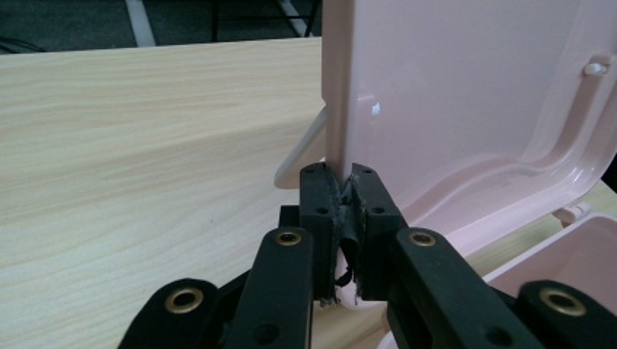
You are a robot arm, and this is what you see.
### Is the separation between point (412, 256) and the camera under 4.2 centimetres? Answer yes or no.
no

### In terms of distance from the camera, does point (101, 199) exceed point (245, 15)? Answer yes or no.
no

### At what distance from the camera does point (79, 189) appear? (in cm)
25.7

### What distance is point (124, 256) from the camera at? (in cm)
23.7

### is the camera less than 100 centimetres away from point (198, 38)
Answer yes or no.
no

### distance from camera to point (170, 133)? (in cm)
31.1

